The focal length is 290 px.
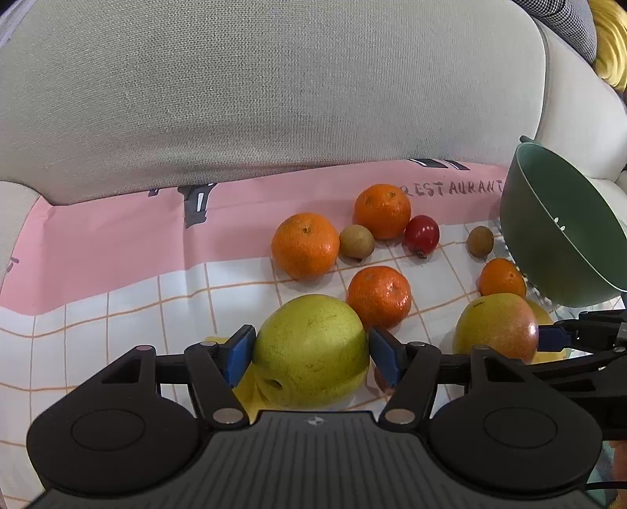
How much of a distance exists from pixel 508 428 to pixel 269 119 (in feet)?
0.960

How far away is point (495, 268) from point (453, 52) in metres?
0.265

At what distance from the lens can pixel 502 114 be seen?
0.330m

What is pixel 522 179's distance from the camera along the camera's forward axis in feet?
0.677

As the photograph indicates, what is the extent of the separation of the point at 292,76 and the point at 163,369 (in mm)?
265

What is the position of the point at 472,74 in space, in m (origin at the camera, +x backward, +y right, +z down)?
(-0.282, 0.201, -0.239)

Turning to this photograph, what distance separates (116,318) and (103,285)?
0.035m

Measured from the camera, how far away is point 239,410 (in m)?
0.062

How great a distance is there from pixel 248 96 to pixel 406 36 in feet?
0.608

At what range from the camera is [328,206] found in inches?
9.69

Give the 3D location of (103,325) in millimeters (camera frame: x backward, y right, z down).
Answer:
(-171, -159, 49)

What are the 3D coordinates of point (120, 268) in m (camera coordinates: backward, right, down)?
(-0.196, -0.158, 0.007)

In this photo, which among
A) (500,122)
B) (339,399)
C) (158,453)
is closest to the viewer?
(158,453)

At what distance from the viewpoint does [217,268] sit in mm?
199

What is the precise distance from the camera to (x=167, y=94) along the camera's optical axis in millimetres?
213

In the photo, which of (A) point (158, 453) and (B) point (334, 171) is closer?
(A) point (158, 453)

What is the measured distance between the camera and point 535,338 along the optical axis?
141 mm

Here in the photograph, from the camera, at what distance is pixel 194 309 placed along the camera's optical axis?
0.181 m

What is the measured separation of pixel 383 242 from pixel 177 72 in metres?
0.244

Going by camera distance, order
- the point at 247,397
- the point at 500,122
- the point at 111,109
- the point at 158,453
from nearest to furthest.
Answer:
1. the point at 158,453
2. the point at 247,397
3. the point at 111,109
4. the point at 500,122

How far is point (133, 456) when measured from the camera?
1.58 inches

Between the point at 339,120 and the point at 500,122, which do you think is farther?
the point at 500,122

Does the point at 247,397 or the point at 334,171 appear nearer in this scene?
the point at 247,397
